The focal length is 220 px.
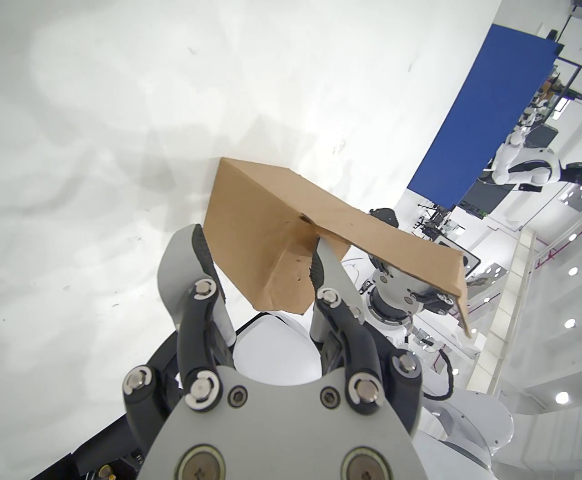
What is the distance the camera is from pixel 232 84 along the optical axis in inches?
5.02

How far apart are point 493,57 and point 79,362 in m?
1.152

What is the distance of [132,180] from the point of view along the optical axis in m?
0.123

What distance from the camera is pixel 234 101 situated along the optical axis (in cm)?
13.5

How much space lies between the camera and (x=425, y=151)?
508 millimetres

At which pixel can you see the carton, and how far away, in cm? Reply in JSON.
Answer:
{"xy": [254, 227], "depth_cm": 14.4}

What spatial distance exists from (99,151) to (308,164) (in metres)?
0.178

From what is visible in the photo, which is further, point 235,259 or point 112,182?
point 235,259

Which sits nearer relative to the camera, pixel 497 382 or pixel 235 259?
pixel 235 259

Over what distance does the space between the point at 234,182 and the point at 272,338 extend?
0.438 meters

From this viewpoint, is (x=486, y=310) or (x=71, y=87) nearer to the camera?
(x=71, y=87)

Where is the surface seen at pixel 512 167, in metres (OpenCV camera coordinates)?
(1.846, -0.634, 1.610)

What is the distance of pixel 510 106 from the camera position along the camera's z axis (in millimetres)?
623

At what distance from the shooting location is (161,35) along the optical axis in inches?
3.58

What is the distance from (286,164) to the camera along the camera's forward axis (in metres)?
0.206

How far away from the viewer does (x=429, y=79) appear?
304 mm

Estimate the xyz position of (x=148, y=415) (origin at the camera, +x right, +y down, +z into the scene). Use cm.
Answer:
(-4.1, 5.1, 6.2)

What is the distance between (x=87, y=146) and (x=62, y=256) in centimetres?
6.7
